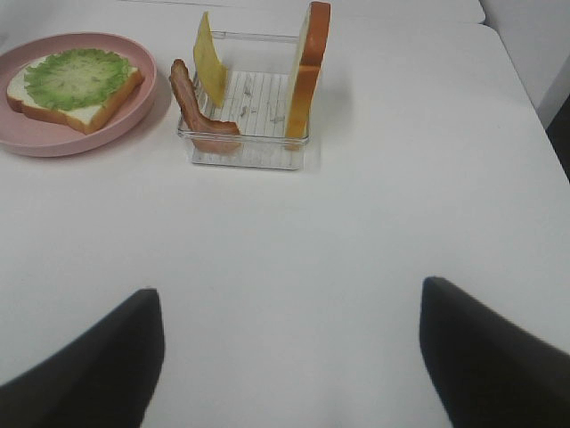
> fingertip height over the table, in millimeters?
235 millimetres
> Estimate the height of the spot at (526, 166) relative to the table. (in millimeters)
0 millimetres
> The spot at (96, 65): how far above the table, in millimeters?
29 millimetres
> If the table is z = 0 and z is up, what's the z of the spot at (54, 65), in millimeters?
27 millimetres
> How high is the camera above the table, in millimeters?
348 millimetres
